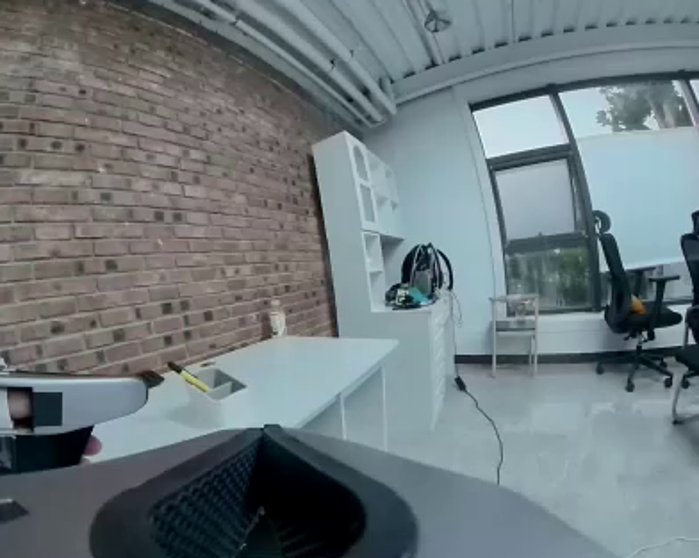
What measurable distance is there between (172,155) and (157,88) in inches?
13.16

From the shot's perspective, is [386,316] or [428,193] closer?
[386,316]

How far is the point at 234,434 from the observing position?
0.294ft

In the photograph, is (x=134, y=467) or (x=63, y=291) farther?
(x=63, y=291)

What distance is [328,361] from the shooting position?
2.760ft

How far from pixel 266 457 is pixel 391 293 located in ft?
5.86

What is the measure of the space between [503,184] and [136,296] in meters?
3.03

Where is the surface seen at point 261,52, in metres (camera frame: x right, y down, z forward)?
(-0.479, -1.527, 1.449)

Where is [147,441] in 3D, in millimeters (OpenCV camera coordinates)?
(-352, 304, 349)

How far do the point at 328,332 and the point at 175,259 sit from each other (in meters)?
1.13

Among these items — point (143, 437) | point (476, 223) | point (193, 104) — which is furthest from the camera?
point (476, 223)

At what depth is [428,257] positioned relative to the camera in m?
2.00

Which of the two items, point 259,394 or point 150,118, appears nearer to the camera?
point 259,394

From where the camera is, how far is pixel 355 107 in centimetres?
241.3

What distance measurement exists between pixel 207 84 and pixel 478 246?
243.4cm

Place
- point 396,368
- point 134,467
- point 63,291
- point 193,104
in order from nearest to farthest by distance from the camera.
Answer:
point 134,467
point 63,291
point 193,104
point 396,368

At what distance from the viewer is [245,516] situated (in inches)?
3.06

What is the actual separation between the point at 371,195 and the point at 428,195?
1064mm

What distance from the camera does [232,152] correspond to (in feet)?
3.84

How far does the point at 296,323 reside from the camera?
147.6 cm

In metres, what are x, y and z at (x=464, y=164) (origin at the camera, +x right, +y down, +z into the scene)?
(1.119, -1.061, 2.521)

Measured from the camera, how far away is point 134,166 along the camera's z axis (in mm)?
720

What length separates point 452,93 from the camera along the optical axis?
8.200 ft
